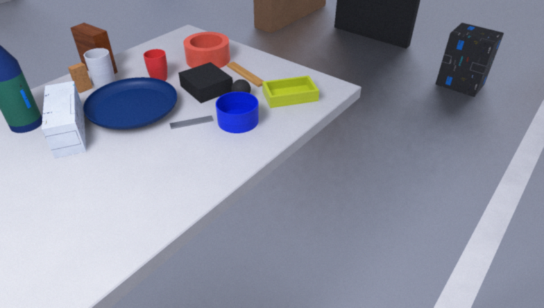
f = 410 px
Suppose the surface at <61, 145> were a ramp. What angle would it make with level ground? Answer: 90°
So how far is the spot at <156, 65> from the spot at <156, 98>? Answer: 7.8 cm
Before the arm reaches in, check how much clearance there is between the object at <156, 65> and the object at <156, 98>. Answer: 1.4 cm
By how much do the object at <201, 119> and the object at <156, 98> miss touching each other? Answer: 1.5 cm
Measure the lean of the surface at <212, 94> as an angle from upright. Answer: 0°
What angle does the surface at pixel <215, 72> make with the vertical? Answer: 90°
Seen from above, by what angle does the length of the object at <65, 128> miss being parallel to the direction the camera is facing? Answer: 21°
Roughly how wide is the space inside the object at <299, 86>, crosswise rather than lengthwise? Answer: 5.3 cm
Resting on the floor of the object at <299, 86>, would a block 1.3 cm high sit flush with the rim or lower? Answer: yes
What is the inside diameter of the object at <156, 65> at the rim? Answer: 4.3 cm
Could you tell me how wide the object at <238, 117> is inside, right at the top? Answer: 7.6 cm
